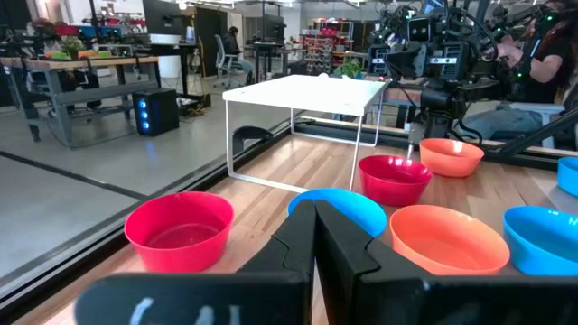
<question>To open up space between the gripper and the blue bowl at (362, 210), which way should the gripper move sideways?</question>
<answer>left</answer>
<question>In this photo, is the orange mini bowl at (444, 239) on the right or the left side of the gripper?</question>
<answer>right</answer>
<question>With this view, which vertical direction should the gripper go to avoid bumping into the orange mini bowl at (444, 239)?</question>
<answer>up</answer>
